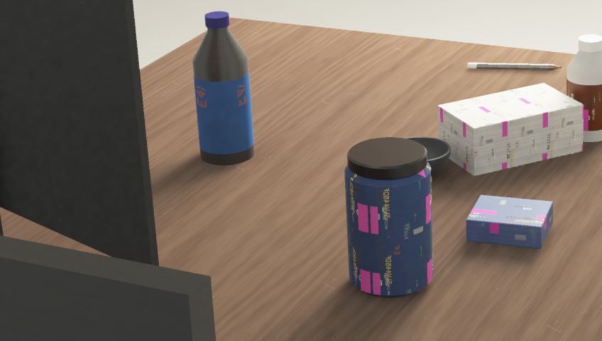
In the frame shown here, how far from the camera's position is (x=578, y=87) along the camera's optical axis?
1.870m

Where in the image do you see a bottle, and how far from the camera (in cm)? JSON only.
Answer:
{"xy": [588, 84], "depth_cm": 186.3}

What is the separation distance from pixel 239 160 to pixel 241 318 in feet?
1.332

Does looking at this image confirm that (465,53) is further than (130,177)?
Yes

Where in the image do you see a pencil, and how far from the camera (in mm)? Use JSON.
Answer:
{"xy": [512, 66], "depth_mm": 2150}

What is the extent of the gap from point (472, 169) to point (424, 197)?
0.316 meters

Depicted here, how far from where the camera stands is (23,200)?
141.3cm

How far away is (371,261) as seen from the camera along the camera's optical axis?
4.989 ft

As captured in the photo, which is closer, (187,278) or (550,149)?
(187,278)

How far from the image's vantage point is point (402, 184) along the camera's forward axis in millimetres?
1485

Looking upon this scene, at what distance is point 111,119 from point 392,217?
1.150ft

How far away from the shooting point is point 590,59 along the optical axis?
6.103ft

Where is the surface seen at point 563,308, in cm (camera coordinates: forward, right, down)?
(149.8, 26.2, 13.8)

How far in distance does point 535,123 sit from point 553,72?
33.2cm

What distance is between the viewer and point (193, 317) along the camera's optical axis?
2.266 ft

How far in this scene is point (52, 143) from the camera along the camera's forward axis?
1.346 meters

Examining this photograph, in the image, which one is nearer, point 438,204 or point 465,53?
point 438,204

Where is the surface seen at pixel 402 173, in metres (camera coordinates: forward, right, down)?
(1.483, 0.100, 0.003)

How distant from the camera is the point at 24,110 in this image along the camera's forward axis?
53.59 inches
